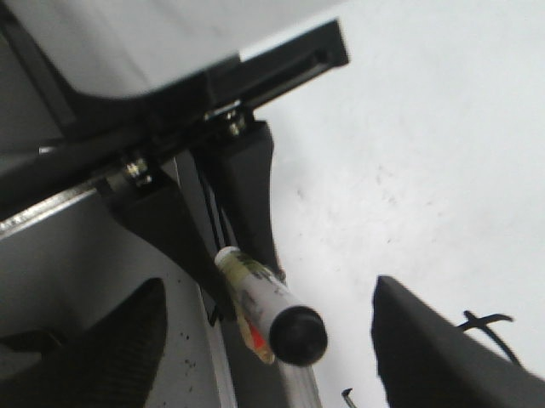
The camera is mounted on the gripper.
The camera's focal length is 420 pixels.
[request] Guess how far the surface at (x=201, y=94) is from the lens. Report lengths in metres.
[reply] Approximately 0.124 metres.
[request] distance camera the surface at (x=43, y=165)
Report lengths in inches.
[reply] Approximately 5.1 inches.
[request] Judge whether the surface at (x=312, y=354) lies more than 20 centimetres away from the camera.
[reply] No.
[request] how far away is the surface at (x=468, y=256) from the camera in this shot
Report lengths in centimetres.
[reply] Approximately 23.7 centimetres.
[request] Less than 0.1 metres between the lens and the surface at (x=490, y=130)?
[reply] No.
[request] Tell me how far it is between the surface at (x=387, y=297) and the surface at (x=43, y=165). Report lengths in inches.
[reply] Approximately 4.2 inches.
